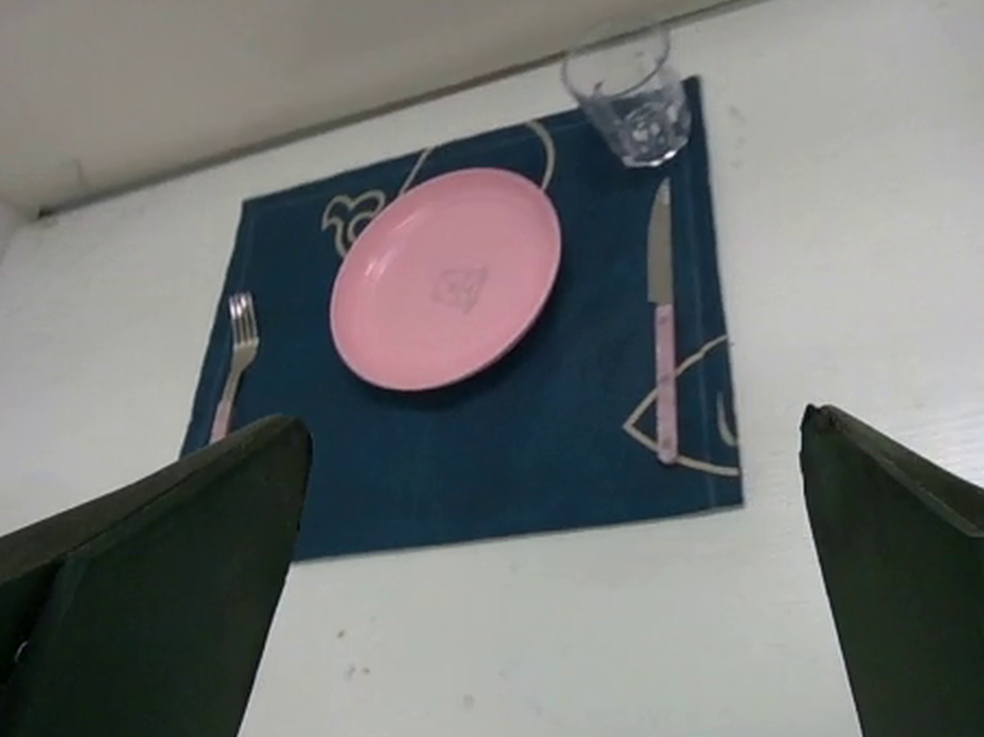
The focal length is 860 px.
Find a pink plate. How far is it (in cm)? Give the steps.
Location: (450, 272)
Endpoints: (356, 370), (537, 189)
Size in pixels = √((537 − 356)² + (370 − 189)²) = 256 px
Actual size ≈ 19.9 cm
Depth = focal length × actual size / size in pixels = 860 × 19.9 / 256 = 66.9 cm
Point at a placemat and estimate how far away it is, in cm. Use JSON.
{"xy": [541, 442], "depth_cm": 58.3}
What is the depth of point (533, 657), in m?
0.515
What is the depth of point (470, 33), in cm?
79.0
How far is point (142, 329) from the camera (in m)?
0.804
